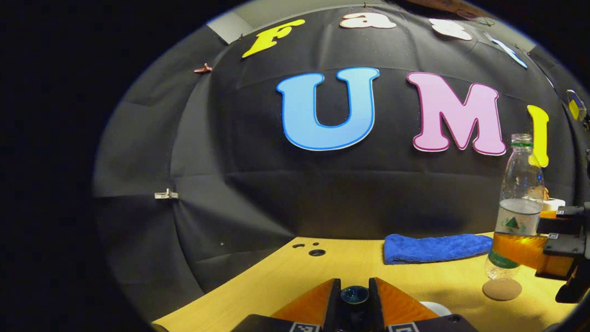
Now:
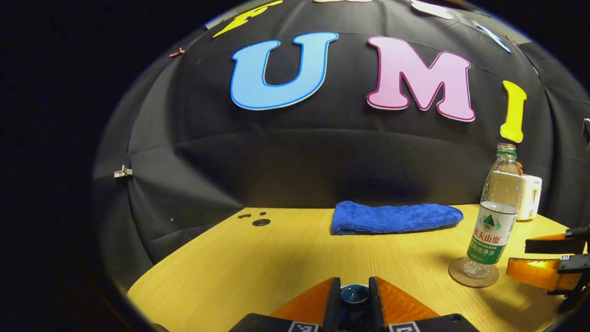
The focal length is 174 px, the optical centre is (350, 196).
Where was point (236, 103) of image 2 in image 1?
[292, 141]
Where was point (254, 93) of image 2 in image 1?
[308, 132]
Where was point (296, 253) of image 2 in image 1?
[357, 282]
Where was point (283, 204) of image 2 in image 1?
[335, 235]
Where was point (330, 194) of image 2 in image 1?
[380, 227]
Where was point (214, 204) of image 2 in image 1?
[267, 232]
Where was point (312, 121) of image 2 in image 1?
[365, 163]
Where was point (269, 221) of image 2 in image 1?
[323, 252]
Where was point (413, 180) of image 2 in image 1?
[453, 213]
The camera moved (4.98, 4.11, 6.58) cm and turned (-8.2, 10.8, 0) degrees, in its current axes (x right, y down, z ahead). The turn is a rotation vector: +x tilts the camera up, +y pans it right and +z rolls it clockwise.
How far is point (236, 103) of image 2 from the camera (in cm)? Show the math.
Same point in image 1: (292, 141)
Lens distortion: too large to triangulate
Depth ≈ 33.4 cm
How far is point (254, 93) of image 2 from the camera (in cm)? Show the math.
Same point in image 1: (308, 132)
Lens distortion: too large to triangulate
Depth ≈ 33.1 cm
